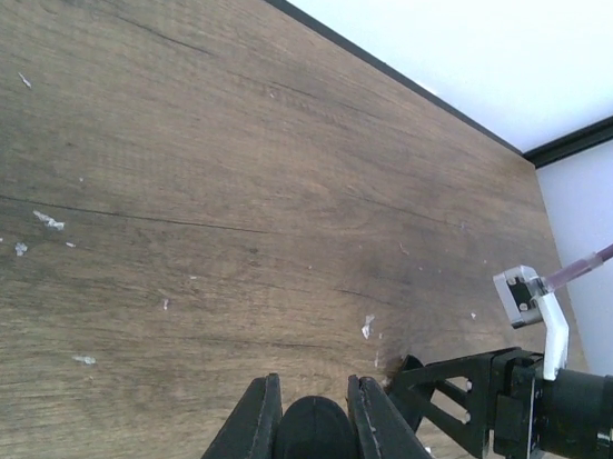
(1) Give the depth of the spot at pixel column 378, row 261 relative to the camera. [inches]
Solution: ~15.2 in
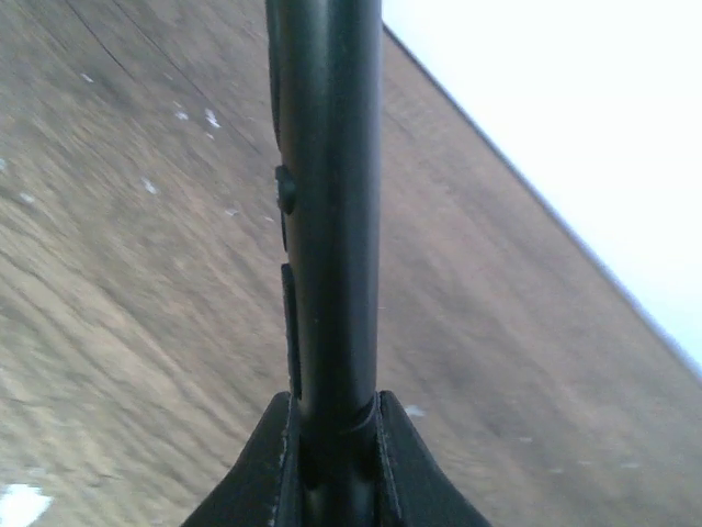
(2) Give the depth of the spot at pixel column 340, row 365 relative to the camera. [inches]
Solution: ~2.6 in
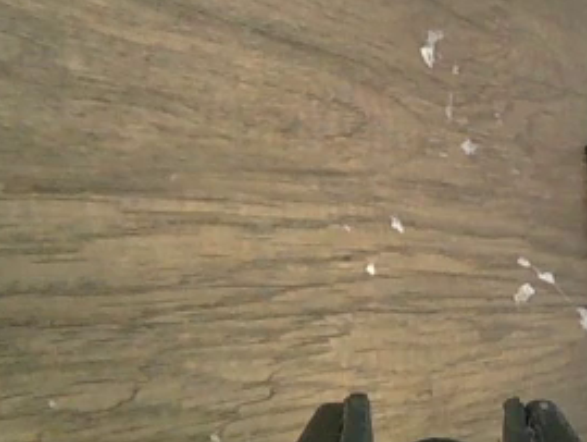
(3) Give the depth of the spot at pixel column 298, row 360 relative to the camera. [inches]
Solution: ~10.9 in
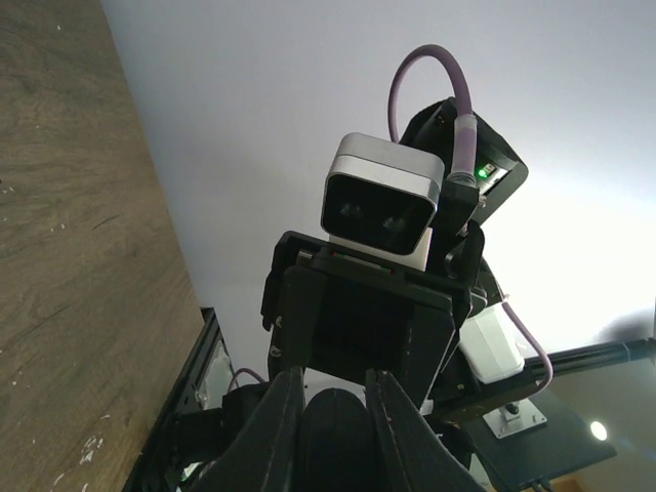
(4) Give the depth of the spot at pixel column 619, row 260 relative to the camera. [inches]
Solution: ~33.4 in
